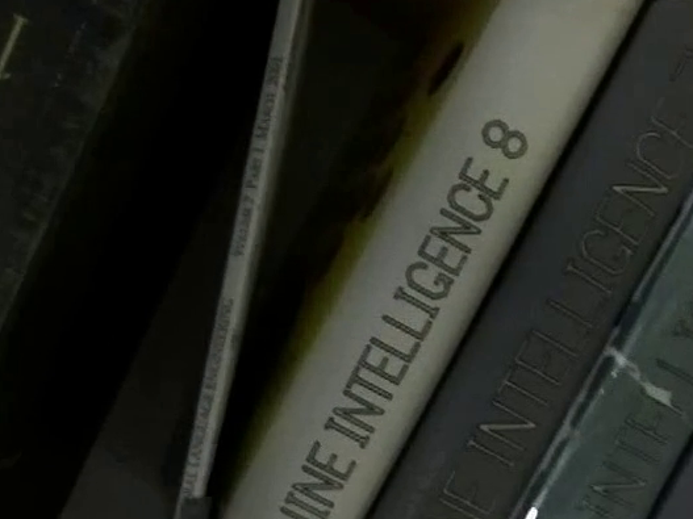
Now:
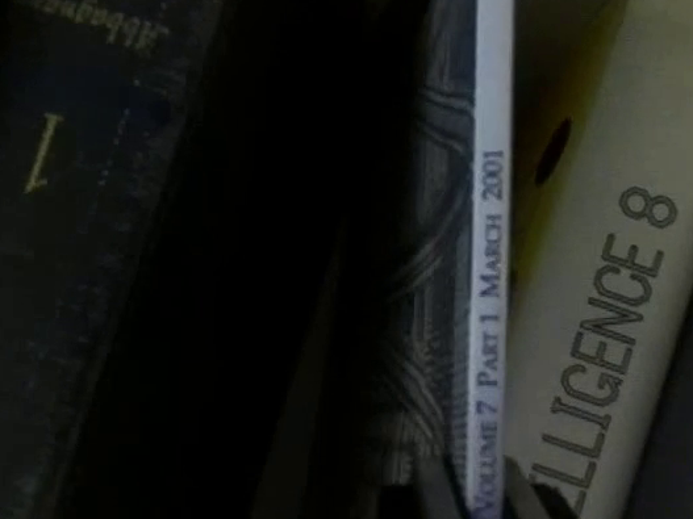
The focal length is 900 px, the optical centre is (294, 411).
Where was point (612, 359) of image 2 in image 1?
[449, 262]
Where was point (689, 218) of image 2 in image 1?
[536, 155]
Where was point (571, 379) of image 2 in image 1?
[414, 273]
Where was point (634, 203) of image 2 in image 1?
[494, 133]
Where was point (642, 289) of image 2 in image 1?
[485, 208]
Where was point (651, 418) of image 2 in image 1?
[478, 319]
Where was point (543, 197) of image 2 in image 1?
[428, 108]
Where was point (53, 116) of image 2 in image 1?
[20, 18]
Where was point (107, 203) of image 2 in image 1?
[58, 107]
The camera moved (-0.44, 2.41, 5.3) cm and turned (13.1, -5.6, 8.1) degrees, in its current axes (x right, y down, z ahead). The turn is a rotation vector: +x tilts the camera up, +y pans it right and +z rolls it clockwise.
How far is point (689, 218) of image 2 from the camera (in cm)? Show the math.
Match in image 1: (536, 155)
Lens distortion: small
Corrected for the turn = (536, 155) rotated by (-13.1, 5.6, -8.1) degrees = (597, 326)
Parallax in y = 326 - 218 = 108 px
Pixels from centre = 326 - 411 = -85 px
Depth = (focal length × move down - pixels from centre × move ahead) / parallax = (900 × 2.41 - (-85) × 5.3) / 108 = (2169 - (-450.5)) / 108 = 2619.5 / 108 = 24.3 cm
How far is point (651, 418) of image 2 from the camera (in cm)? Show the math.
Match in image 1: (478, 319)
Lens distortion: small
Corrected for the turn = (478, 319) rotated by (-13.1, 5.6, -8.1) degrees = (571, 493)
Parallax in x = 571 - 651 = -80 px
Pixels from centre = 571 - 294 = 277 px
Depth = (focal length × move right - pixels from centre × move ahead) / parallax = (900 × (-0.44) - 277 × 5.3) / (-80) = (-396 - 1468.1) / (-80) = -1864.1 / (-80) = 23.3 cm
